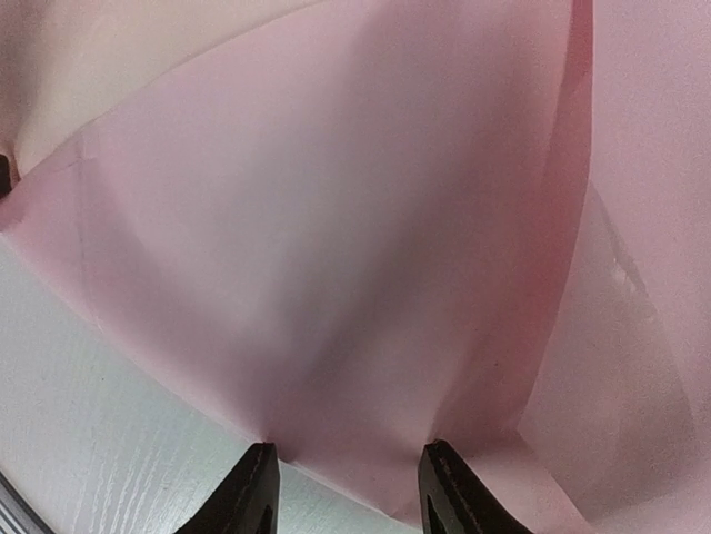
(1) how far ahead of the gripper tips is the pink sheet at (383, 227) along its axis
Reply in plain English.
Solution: The fingertips would come level with the pink sheet after a forward move of 0.023 m.
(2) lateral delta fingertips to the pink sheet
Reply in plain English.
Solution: The off-center distance of the pink sheet from the gripper centerline is 0.006 m to the right.
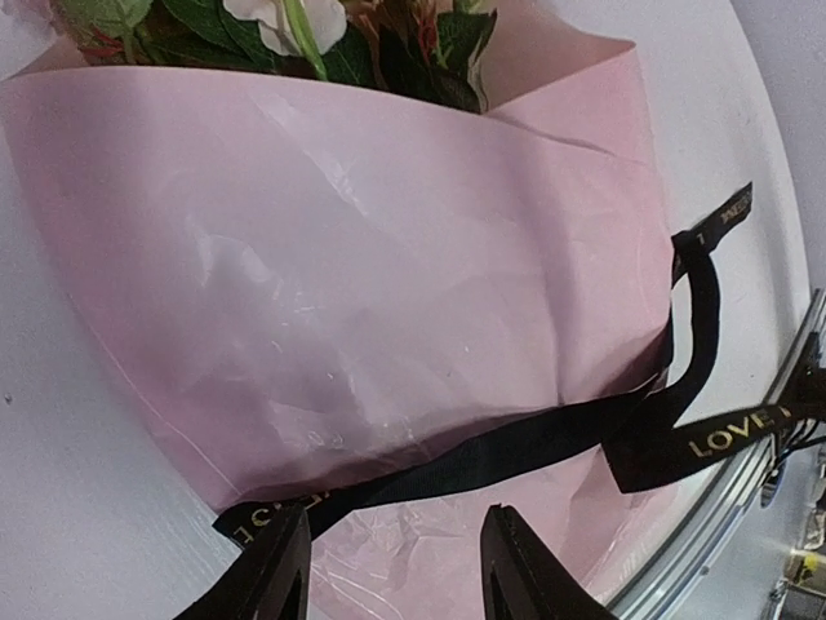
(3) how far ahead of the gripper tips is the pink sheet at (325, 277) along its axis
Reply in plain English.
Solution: The fingertips would come level with the pink sheet after a forward move of 0.053 m.
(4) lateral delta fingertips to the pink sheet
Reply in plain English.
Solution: The off-center distance of the pink sheet from the gripper centerline is 0.022 m to the left.
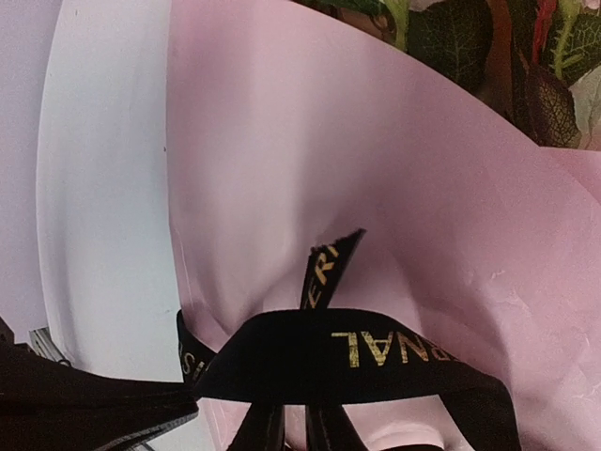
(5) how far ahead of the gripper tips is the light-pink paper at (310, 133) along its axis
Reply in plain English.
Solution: The fingertips would come level with the light-pink paper after a forward move of 0.078 m.
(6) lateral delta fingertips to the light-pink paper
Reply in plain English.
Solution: The off-center distance of the light-pink paper from the gripper centerline is 0.005 m to the right.
